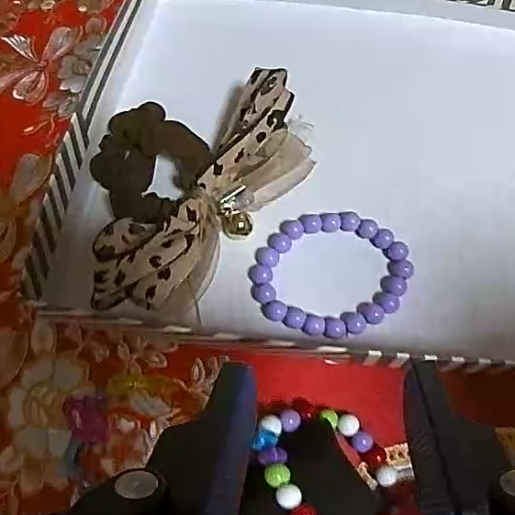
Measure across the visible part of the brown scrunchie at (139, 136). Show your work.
True size ≈ 5.2 cm
Opposite edges: (110, 205), (175, 121)
Apparent size = sqrt((175 - 110)^2 + (205 - 121)^2) = 106 px
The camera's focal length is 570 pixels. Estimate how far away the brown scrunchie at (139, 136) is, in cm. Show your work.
Depth = focal length * true size / apparent size = 570 * 5.2 / 106 = 28.0 cm
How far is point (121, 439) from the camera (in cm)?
23.1
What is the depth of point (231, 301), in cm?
25.6
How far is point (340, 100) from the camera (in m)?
0.309
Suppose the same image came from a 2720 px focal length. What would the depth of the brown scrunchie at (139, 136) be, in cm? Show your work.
Depth = focal length * true size / apparent size = 2720 * 5.2 / 106 = 133.4 cm
